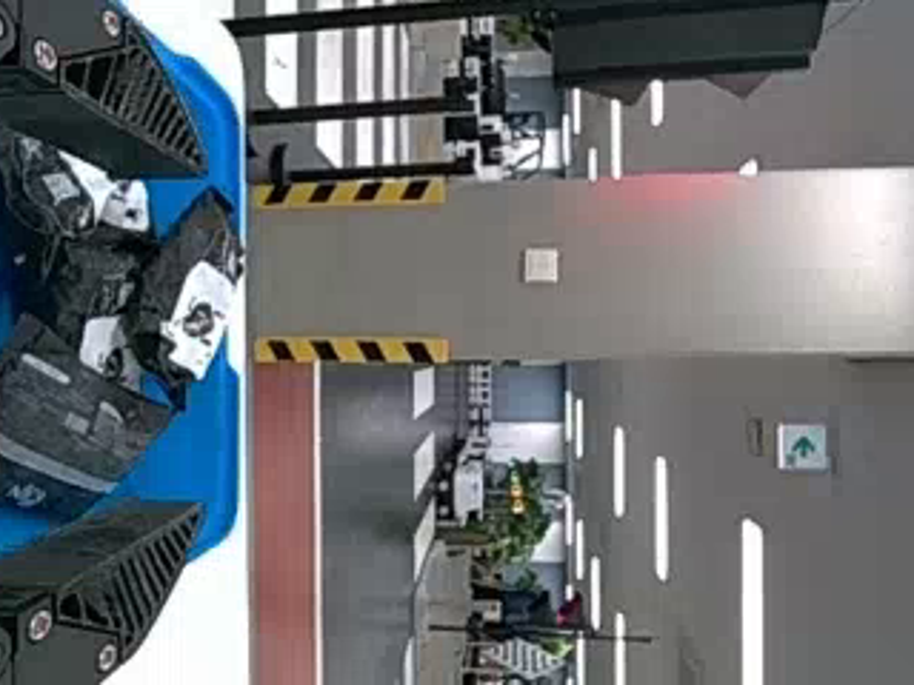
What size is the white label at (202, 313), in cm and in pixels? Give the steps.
Physical size ≈ 6.6 cm
Opposite edges: (177, 364), (222, 275)
Apparent size = √((222 − 177)² + (364 − 275)²) = 100 px
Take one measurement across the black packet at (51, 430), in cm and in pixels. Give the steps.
Physical size ≈ 7.5 cm
Opposite edges: (5, 500), (91, 372)
Apparent size = √((91 − 5)² + (500 − 372)²) = 154 px
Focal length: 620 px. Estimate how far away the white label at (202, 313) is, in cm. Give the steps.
Depth = focal length × physical size ÷ apparent size = 620 × 6.6 ÷ 100 = 40.9 cm
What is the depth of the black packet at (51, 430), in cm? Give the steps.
Depth = focal length × physical size ÷ apparent size = 620 × 7.5 ÷ 154 = 30.2 cm
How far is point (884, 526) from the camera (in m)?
2.723
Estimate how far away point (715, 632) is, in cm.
488.4
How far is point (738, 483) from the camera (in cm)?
444.1
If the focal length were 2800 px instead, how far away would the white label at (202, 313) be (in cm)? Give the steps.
Depth = focal length × physical size ÷ apparent size = 2800 × 6.6 ÷ 100 = 184.8 cm
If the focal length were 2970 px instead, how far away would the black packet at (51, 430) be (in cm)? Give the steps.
Depth = focal length × physical size ÷ apparent size = 2970 × 7.5 ÷ 154 = 144.6 cm
